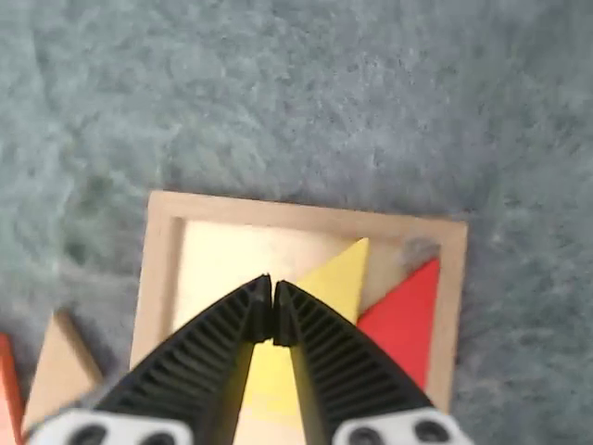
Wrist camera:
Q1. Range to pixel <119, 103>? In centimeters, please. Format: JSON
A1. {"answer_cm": 17.2}

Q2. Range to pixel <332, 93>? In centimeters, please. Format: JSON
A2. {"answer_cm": 16.7}

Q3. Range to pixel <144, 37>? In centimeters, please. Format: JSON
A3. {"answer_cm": 17.2}

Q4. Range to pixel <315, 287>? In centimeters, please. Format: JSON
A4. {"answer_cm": 15.9}

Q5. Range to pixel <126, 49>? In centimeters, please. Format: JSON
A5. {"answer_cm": 17.2}

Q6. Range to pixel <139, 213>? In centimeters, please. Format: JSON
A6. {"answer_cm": 17.1}

